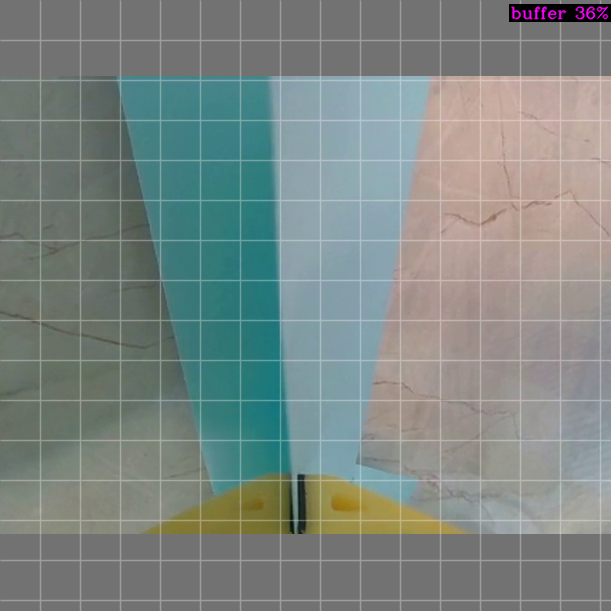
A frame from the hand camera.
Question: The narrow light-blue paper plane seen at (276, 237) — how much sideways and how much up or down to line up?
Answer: 0.4 centimetres left; 3.4 centimetres up.

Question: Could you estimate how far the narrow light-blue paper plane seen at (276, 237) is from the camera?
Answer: 11.1 centimetres.

